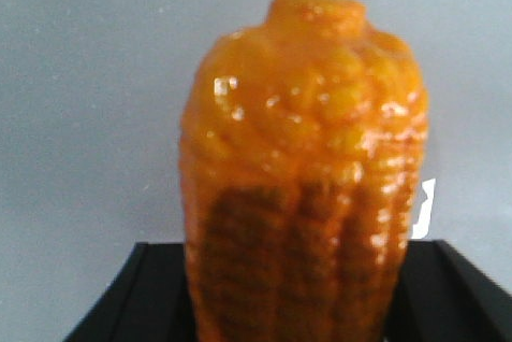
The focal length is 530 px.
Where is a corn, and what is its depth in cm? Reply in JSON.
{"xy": [303, 125], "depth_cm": 8.0}
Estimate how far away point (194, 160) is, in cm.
8.6
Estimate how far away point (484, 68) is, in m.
0.13
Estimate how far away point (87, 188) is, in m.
0.14
